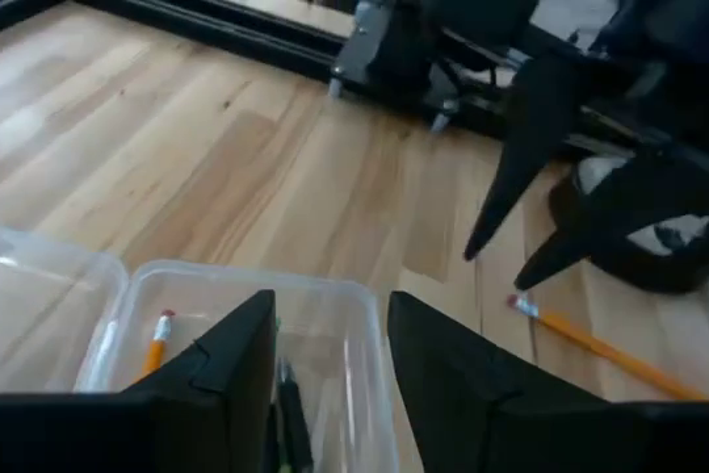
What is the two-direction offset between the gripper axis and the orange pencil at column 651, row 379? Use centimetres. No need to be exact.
Right: 21 centimetres, down: 11 centimetres
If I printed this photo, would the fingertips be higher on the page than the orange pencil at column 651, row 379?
Yes
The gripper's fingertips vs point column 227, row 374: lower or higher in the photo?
Higher
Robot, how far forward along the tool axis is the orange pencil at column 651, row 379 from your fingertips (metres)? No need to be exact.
Around 0.12 metres
